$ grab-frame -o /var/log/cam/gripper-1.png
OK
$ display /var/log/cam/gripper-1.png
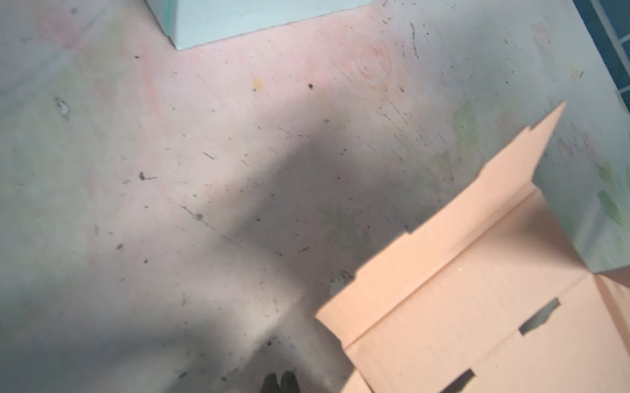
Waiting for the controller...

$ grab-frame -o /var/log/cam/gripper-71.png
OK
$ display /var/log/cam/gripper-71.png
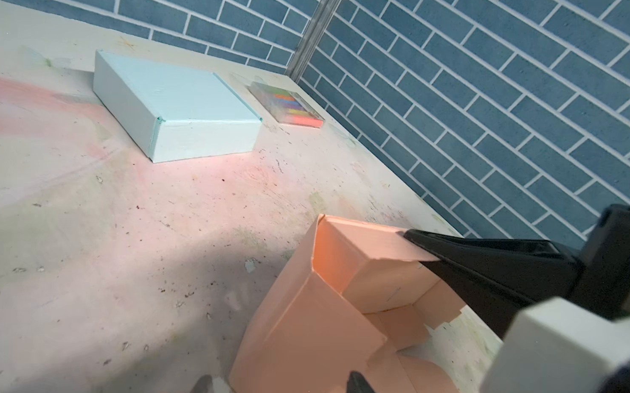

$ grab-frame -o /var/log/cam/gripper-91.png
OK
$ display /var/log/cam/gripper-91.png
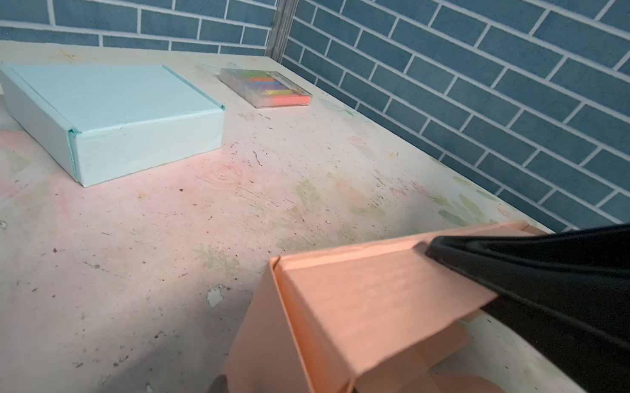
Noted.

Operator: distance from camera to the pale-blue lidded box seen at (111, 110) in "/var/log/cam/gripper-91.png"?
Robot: It's about 21.7 cm away.
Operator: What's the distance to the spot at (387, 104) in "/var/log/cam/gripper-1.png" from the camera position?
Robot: Roughly 20.1 cm from the viewpoint.
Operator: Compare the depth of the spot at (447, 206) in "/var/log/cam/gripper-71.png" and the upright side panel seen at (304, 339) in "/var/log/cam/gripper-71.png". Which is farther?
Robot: The spot at (447, 206) in "/var/log/cam/gripper-71.png" is the more distant one.
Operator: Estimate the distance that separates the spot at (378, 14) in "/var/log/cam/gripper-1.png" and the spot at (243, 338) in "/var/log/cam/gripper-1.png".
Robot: Straight line: 22.0 cm.
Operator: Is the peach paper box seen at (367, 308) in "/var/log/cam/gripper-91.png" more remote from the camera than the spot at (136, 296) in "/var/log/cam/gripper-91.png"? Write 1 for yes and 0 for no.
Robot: 0
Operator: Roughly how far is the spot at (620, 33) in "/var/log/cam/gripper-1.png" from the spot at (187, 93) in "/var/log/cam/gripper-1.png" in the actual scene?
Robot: Roughly 64.6 cm in a straight line.
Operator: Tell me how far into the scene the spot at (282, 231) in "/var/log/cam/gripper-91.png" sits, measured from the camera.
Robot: It's 25.9 cm away.
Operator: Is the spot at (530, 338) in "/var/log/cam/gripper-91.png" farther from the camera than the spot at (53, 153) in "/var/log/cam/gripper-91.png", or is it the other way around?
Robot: The more distant is the spot at (53, 153) in "/var/log/cam/gripper-91.png".
